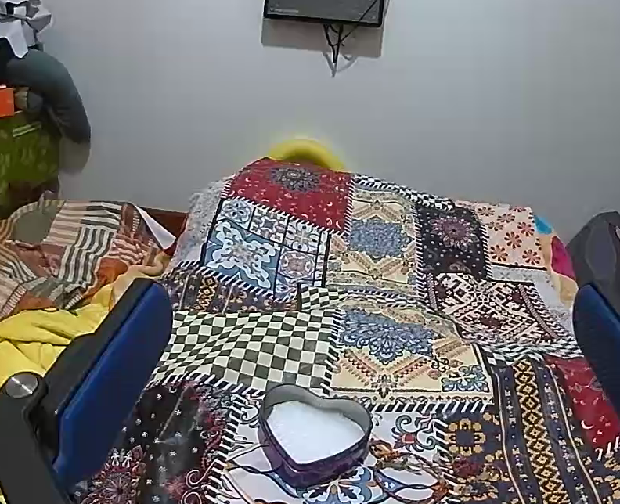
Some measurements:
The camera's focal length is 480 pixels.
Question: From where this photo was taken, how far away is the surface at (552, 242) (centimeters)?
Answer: 95.7 centimeters

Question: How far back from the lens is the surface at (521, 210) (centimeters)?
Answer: 100.1 centimeters

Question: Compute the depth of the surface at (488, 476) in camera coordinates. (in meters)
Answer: 0.395 meters

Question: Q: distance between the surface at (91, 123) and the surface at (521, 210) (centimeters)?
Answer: 158.5 centimeters

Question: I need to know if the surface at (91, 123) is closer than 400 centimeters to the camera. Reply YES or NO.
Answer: YES

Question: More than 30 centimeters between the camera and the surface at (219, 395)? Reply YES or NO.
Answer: YES

